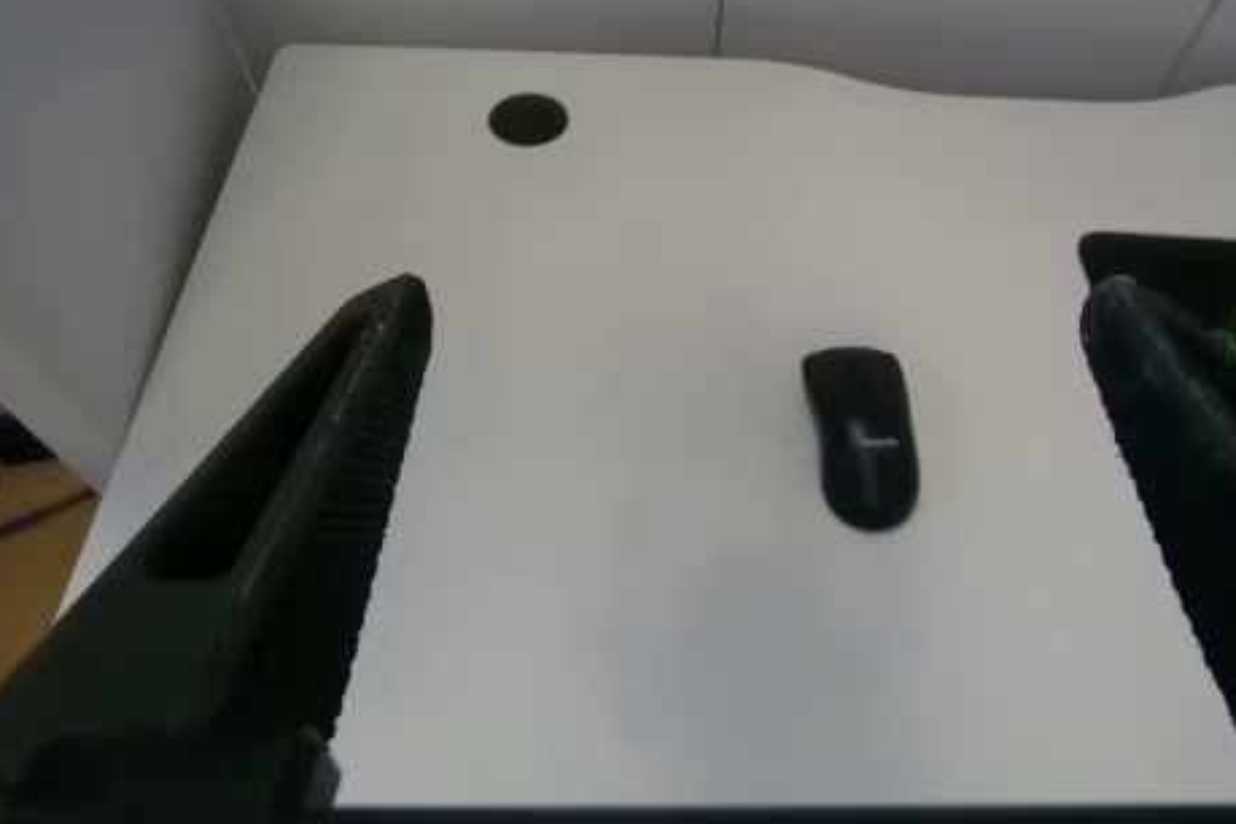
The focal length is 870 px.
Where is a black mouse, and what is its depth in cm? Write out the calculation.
Position in the image: (852, 378)
Edges: (848, 348), (880, 529)
Apparent size = √((880 - 848)² + (529 - 348)²) = 184 px
Physical size ≈ 10.3 cm
Distance = focal length × physical size / apparent size = 870 × 10.3 / 184 = 48.7 cm
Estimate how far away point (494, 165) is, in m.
0.619
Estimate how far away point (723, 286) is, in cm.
56.8
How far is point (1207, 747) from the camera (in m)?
0.420
